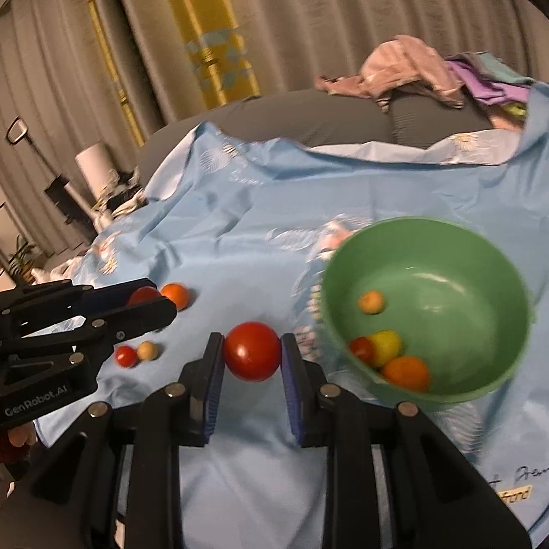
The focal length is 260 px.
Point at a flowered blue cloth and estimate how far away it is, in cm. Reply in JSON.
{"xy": [254, 220], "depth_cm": 46.0}
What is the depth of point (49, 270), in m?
1.759
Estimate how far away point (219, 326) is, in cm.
31.8
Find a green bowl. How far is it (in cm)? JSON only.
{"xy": [465, 245], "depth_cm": 21.2}
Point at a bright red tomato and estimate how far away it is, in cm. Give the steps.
Position in the image: (252, 357)
Opposite edges: (252, 321), (252, 381)
Size in the image = 381 - 321 = 60 px
Real size ~ 2.7 cm
Distance = focal length * real size / size in the image = 260 * 2.7 / 60 = 11.7 cm
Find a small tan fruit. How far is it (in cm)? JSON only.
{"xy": [147, 351], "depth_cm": 29.4}
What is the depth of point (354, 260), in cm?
26.0
